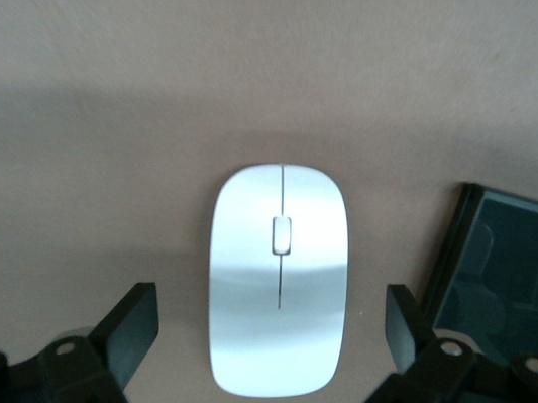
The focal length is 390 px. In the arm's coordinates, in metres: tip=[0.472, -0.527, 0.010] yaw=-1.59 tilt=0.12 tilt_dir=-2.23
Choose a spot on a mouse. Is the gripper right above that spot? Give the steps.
Mouse: pixel (279, 276)
Where the gripper would land: (272, 312)
Offset right in the image ≈ 0.004 m
Offset up in the image ≈ 0.020 m
Image right, in the arm's axes = (cos(yaw), sin(yaw)) = (cos(-1.59), sin(-1.59)) = (-0.019, -1.000)
Image up, in the arm's axes = (-sin(yaw), cos(yaw)) = (1.000, -0.019)
Move = offset right × image right + offset up × image up = 0.004 × (-0.019, -1.000) + 0.020 × (1.000, -0.019) = (0.020, -0.004) m
New position = tip + move = (0.472, -0.527) + (0.020, -0.004) = (0.492, -0.531) m
Distance to move = √(0.020² + (-0.004)²) = 0.02040 m
Lined up (within 0.02 m)? 0.02040 ≥ 0.02, so no
